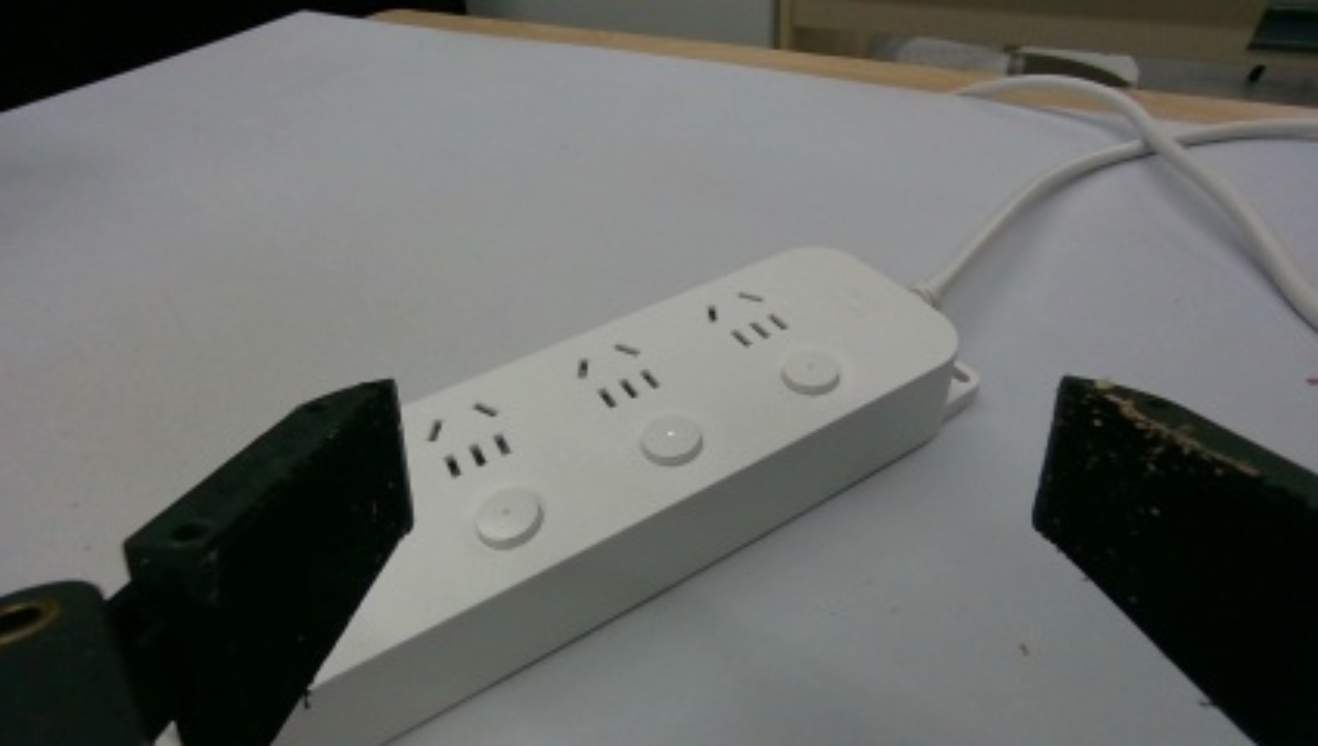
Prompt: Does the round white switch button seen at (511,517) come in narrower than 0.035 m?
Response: Yes.

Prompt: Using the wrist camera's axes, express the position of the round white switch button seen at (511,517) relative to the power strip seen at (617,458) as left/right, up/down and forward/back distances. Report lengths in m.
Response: left by 0.022; down by 0.011; back by 0.013

